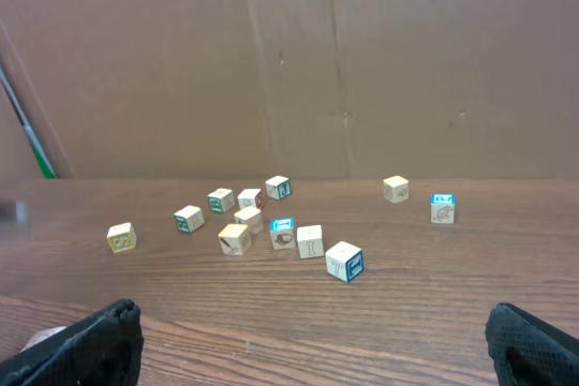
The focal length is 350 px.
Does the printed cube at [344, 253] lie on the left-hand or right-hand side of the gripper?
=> right
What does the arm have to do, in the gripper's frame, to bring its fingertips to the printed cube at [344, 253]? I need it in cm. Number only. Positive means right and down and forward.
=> [2.4, 15.4, 25.5]
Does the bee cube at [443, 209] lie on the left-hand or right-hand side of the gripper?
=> right
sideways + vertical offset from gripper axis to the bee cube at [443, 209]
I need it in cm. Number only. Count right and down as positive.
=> [16.0, 14.4]
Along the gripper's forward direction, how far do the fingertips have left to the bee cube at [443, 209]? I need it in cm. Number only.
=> 34.3
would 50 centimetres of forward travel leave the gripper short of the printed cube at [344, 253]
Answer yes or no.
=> no
